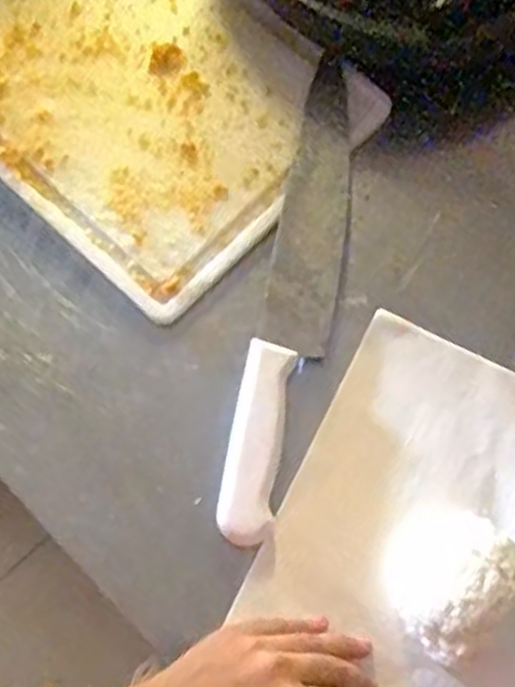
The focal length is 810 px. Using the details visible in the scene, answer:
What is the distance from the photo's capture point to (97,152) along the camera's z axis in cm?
58.2

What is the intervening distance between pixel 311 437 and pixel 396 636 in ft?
0.447

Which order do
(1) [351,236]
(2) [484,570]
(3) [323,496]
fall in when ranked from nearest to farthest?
(2) [484,570] → (3) [323,496] → (1) [351,236]

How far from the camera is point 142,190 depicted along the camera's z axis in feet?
1.888

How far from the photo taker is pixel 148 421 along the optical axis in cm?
54.0

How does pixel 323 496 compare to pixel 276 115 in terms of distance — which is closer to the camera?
pixel 323 496

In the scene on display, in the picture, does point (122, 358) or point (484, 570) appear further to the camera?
point (122, 358)

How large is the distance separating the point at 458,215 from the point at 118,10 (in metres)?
0.295

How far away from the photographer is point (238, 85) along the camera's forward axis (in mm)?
602

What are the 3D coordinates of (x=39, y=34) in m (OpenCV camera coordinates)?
(-0.159, -0.226, 0.605)

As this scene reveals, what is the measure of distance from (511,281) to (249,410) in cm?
21.6

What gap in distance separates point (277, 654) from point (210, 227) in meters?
0.287

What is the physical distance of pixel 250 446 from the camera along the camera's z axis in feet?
1.682

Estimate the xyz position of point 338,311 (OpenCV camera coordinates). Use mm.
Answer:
(56, -22, 558)

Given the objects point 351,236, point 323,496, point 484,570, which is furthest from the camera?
point 351,236

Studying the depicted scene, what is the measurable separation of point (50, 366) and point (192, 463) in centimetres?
11.7

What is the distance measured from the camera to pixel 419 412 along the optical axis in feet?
1.761

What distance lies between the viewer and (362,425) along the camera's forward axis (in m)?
0.534

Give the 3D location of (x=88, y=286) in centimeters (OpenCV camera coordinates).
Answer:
(-11.6, -3.9, 56.2)

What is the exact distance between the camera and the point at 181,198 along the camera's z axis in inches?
22.53

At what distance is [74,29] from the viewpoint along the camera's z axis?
0.606 m

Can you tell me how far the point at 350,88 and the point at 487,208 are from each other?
0.442 ft

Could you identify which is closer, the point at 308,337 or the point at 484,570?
the point at 484,570
